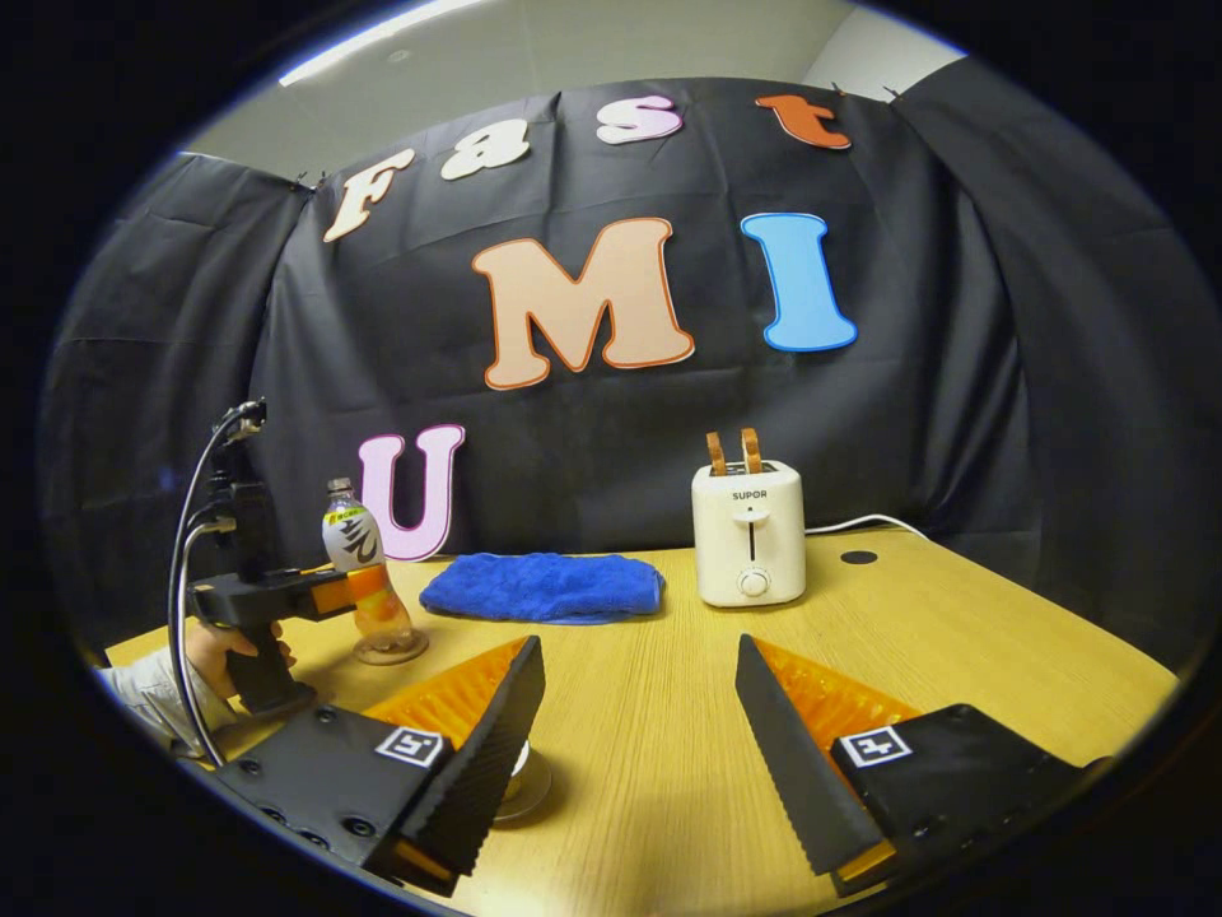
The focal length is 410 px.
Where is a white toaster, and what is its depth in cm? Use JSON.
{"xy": [750, 552], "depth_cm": 42.2}
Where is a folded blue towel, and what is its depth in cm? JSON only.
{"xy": [544, 589], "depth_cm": 50.9}
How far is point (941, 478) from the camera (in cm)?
57.0
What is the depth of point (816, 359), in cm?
62.1
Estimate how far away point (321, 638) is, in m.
0.36
